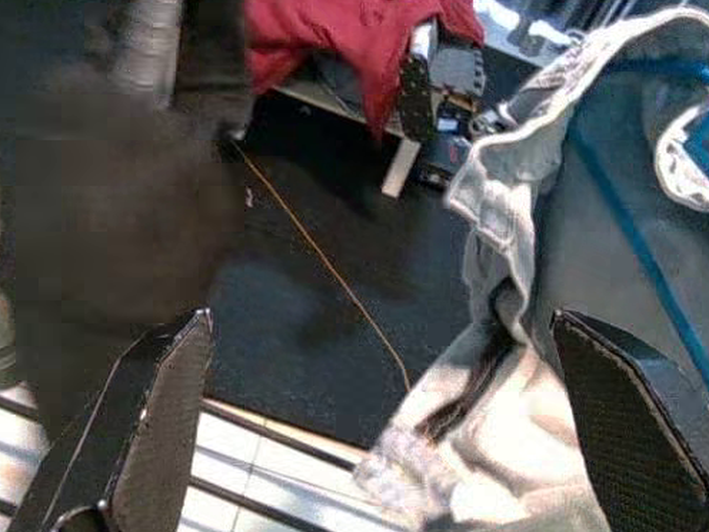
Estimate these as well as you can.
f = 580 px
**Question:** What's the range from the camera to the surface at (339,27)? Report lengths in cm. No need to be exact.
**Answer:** 114

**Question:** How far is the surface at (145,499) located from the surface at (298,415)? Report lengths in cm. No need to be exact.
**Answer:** 91

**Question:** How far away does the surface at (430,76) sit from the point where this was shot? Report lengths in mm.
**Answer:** 1124

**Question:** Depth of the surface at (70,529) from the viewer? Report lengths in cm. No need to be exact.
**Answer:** 6

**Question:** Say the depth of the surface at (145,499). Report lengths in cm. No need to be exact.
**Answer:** 8

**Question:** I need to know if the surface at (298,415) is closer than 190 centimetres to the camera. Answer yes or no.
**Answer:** Yes

